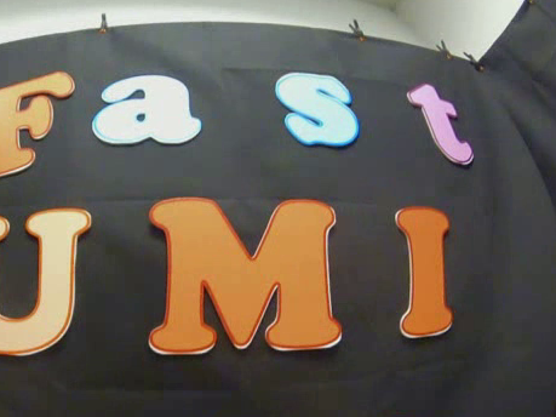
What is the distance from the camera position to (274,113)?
90.0cm

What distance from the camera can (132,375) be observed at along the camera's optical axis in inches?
22.58

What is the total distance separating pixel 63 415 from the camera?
0.50m

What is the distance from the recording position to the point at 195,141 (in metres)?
0.81

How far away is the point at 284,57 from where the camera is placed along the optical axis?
3.307 feet

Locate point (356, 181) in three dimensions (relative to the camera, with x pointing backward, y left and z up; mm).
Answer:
(-850, -178, 70)

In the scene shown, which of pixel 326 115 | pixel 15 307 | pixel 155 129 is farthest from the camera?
pixel 326 115

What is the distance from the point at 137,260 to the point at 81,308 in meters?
0.14

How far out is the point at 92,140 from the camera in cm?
74.5

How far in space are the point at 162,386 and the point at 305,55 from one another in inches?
39.05

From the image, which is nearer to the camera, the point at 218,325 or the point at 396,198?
the point at 218,325

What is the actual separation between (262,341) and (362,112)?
0.66m

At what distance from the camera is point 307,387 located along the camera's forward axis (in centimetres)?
64.7

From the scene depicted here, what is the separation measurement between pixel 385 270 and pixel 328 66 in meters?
0.64

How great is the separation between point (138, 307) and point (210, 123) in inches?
18.74

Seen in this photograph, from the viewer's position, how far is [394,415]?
63.1 centimetres

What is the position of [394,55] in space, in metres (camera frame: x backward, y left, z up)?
(-1.115, -0.423, 0.540)

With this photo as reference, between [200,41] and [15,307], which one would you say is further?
[200,41]

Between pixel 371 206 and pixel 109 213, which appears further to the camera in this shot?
pixel 371 206

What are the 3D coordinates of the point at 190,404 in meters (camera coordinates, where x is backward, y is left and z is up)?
(-0.586, 0.127, -0.384)

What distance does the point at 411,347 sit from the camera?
69.1 cm

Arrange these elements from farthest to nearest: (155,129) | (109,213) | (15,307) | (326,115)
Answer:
(326,115), (155,129), (109,213), (15,307)

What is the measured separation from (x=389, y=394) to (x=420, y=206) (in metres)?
0.43
